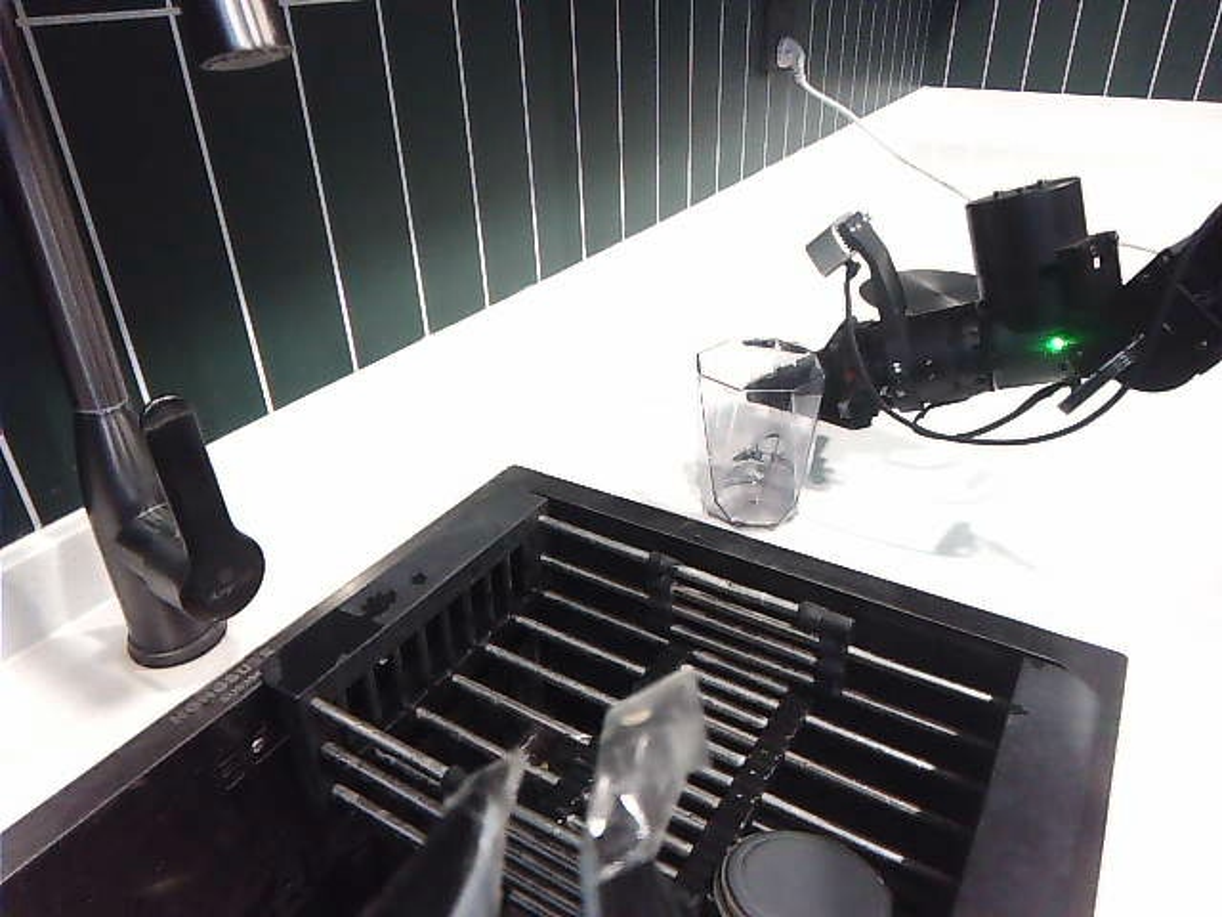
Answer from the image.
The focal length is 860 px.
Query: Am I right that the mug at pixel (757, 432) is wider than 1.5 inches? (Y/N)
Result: Y.
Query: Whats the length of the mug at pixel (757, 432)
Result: About 4.7 inches.
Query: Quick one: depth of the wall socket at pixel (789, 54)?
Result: About 44.1 inches.
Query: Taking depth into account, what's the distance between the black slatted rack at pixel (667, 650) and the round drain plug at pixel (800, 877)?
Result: About 6.9 inches.
